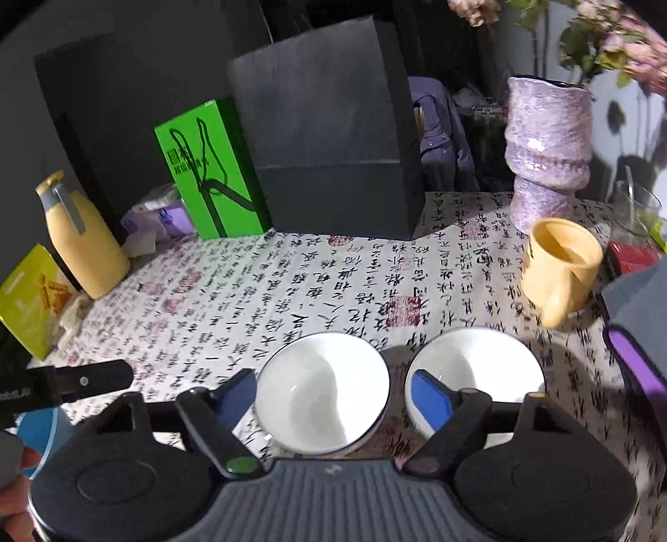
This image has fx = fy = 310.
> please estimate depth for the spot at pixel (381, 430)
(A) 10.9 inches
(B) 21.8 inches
A
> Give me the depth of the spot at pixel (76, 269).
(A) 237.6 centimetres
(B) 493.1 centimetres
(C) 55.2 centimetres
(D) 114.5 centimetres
C
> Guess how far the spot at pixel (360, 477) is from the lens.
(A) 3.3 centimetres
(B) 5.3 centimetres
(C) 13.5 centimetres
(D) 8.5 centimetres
B
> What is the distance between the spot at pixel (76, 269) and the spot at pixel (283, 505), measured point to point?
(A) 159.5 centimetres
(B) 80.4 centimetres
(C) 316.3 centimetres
B
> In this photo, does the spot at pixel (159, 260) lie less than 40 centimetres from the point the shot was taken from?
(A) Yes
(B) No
B
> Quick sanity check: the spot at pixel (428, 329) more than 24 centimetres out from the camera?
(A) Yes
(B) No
A
